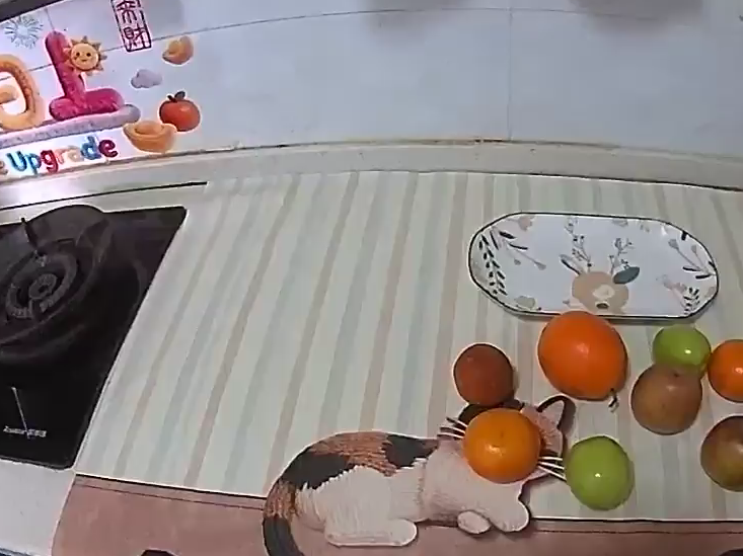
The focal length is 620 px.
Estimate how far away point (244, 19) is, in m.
0.624
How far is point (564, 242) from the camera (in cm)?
69.1
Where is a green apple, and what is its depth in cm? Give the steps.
Pixel: (595, 467)
Opposite edges: (599, 437), (599, 508)
Size in the image = 508 - 437 = 71 px
Actual size ≈ 5.9 cm
Distance = focal length * actual size / size in the image = 620 * 5.9 / 71 = 51.5 cm
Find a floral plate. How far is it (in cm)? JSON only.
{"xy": [544, 265], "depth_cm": 67.4}
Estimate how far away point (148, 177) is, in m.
0.805
